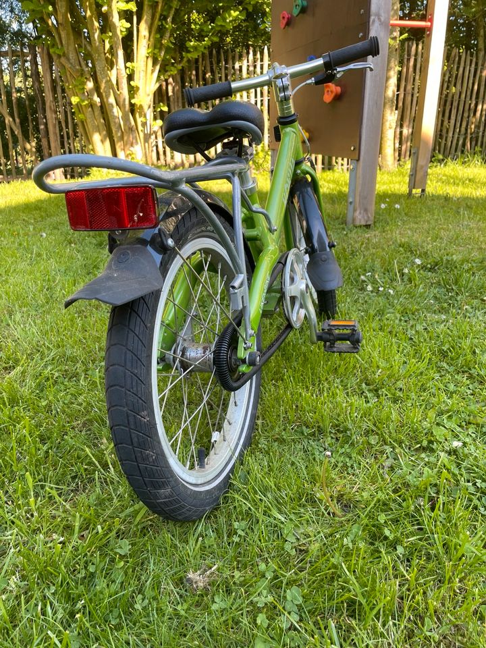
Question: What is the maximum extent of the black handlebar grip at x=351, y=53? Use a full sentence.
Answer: In real life, the black handlebar grip at x=351, y=53 is about 0.11 m long.

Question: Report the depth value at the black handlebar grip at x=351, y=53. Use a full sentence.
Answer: The photo places the black handlebar grip at x=351, y=53 at a depth of 1.25 m.

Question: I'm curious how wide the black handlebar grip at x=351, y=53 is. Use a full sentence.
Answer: To fit around the black handlebar grip at x=351, y=53, the fingers should spread 0.03 m.

